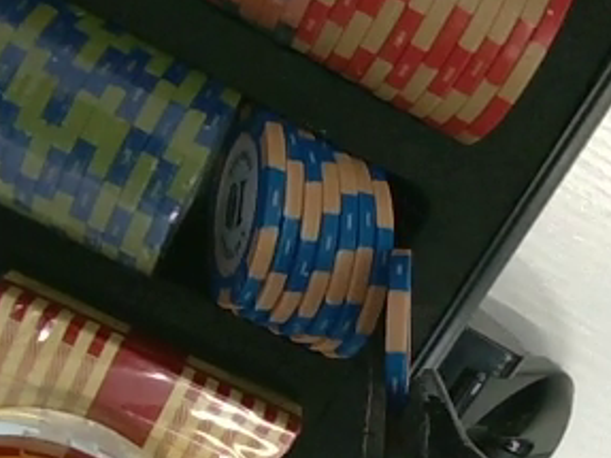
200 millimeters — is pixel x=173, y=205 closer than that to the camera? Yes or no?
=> yes
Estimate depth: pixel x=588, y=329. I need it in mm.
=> 220
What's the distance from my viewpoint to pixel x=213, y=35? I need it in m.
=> 0.150
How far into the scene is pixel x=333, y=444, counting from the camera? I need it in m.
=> 0.103
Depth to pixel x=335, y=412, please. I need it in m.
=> 0.118
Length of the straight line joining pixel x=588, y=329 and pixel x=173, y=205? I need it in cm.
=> 12.9
